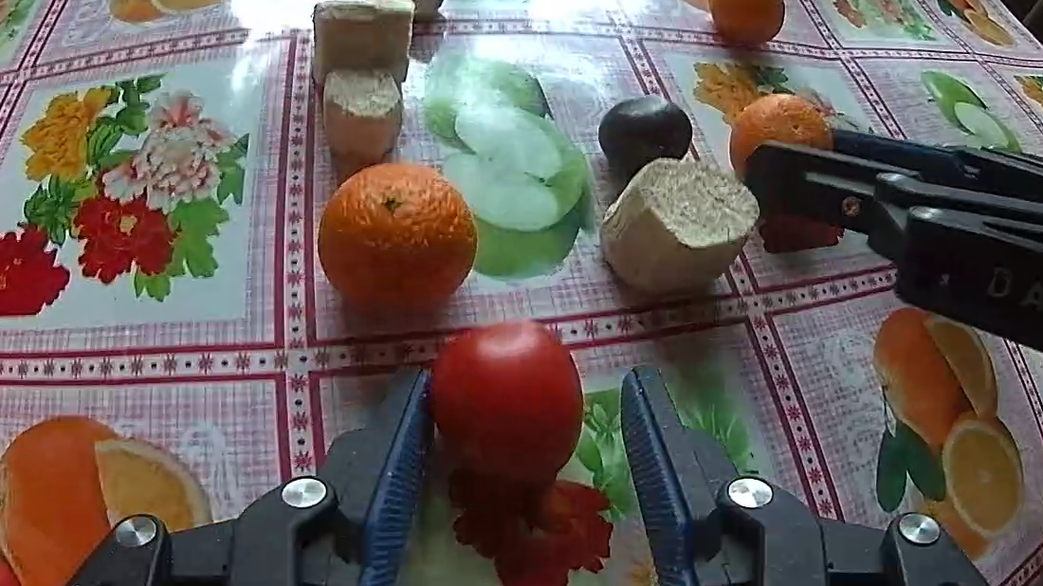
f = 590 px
To get to the red tomato at (504, 390), does the rough beige chunk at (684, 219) need to travel up or down in the frame?
down
Is the red tomato at (504, 390) narrow enough to fit in the gripper, which opens to 60 millimeters? Write 1 for yes and 0 for no.
1
Is the rough beige chunk thinner than 20 millimeters across? Write 1 for yes and 0 for no.
0
Answer right or left: where is the red tomato at (504, 390) relative to the rough beige chunk in the photo?
left
